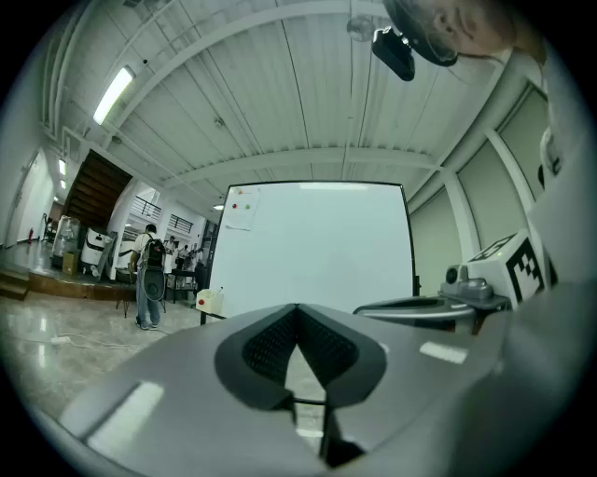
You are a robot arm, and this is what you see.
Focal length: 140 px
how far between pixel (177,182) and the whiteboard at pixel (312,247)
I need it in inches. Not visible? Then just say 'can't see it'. 127.4 inches
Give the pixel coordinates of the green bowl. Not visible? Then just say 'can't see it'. can't see it
